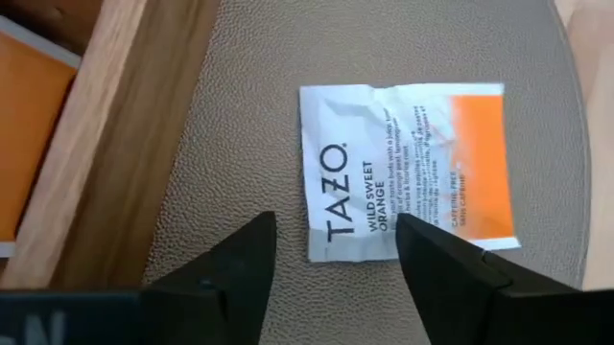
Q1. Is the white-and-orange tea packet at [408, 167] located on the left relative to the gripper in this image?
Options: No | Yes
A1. No

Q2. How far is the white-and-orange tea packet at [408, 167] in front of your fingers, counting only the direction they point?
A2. 13 mm

